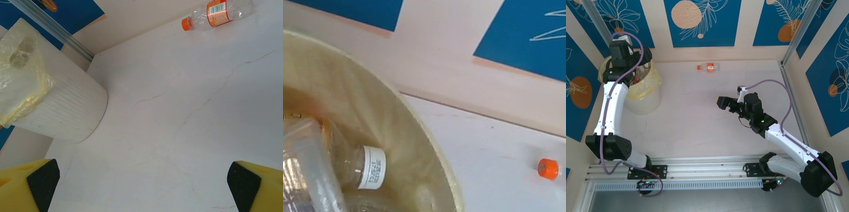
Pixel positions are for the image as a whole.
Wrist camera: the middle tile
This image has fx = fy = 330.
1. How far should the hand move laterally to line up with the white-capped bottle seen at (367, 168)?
Left: 28 mm
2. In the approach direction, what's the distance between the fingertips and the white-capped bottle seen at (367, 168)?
Approximately 103 mm
